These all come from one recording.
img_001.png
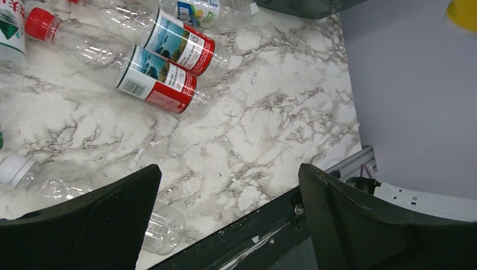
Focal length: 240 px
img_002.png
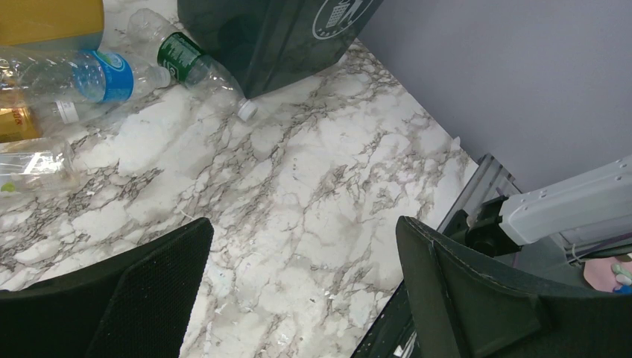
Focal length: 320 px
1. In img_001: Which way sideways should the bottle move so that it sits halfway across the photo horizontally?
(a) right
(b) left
(a) right
